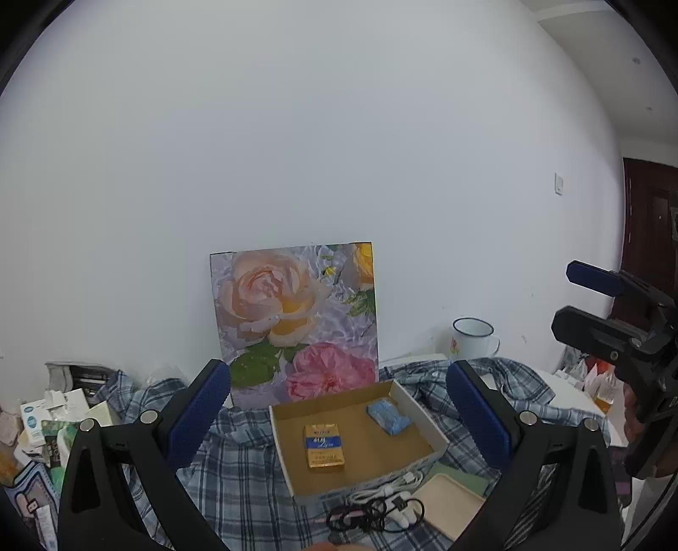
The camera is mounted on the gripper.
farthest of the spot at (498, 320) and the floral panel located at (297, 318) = The spot at (498, 320).
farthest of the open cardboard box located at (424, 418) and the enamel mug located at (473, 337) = The enamel mug.
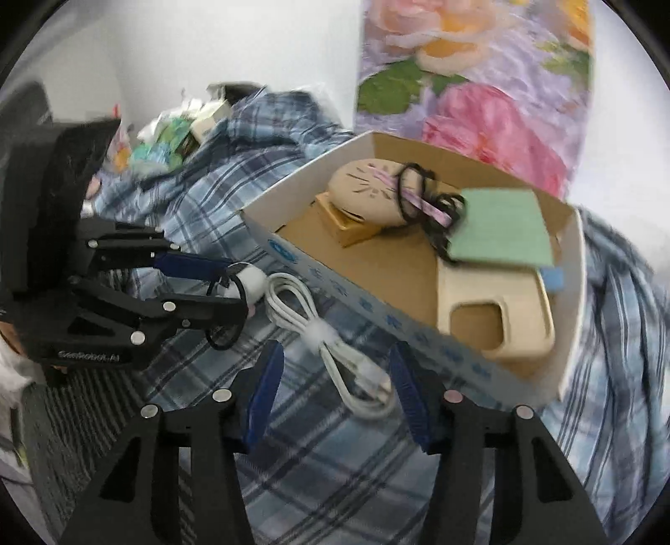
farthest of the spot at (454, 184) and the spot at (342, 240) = The spot at (454, 184).
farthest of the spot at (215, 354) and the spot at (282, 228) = The spot at (282, 228).
